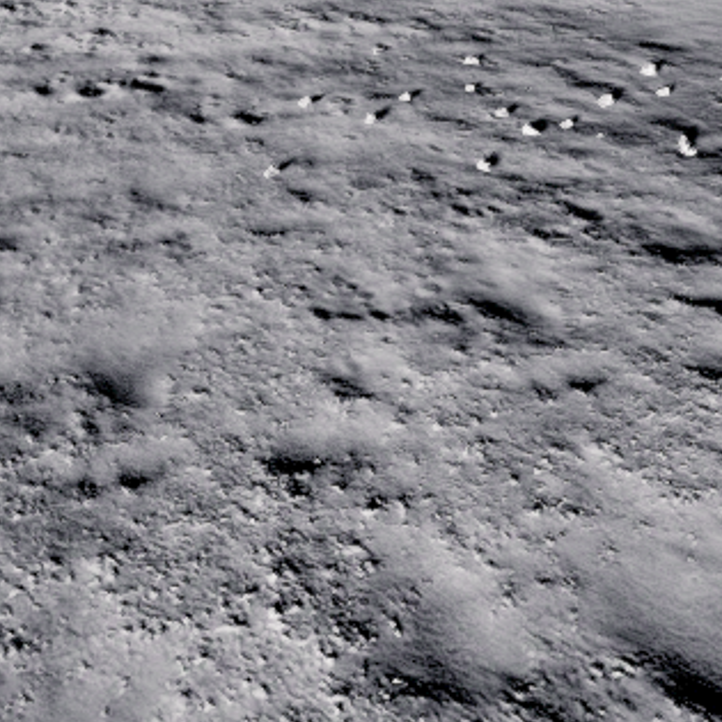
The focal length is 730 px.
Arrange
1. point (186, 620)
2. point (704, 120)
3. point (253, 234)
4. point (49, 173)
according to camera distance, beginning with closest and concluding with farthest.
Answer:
point (186, 620), point (253, 234), point (704, 120), point (49, 173)

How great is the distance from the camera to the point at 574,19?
16012mm

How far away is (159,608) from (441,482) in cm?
230

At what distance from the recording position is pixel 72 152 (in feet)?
41.1

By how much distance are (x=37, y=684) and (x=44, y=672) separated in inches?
3.0

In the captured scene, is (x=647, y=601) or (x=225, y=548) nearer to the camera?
(x=647, y=601)

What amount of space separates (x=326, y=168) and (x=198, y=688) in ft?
25.3

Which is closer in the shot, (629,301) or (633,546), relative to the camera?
(633,546)

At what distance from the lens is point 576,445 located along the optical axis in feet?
21.0

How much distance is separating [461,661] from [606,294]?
172 inches

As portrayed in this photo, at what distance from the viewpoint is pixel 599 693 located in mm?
4908

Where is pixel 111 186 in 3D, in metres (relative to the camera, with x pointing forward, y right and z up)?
(11.35, -3.78, 2.73)

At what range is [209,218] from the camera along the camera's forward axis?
10.3 metres

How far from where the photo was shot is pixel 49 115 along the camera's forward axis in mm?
13932

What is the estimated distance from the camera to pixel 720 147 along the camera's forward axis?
10.3m

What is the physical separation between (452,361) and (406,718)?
3365 mm

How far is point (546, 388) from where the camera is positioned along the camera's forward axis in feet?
22.9

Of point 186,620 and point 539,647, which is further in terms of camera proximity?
point 186,620

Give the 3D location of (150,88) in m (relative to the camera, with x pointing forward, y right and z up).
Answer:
(14.60, -4.23, 5.57)

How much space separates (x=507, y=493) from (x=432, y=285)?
307cm

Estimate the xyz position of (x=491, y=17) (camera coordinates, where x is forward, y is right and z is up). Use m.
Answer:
(16.60, 3.18, 8.40)

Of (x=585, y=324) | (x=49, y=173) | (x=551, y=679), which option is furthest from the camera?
(x=49, y=173)

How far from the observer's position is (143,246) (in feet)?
32.4
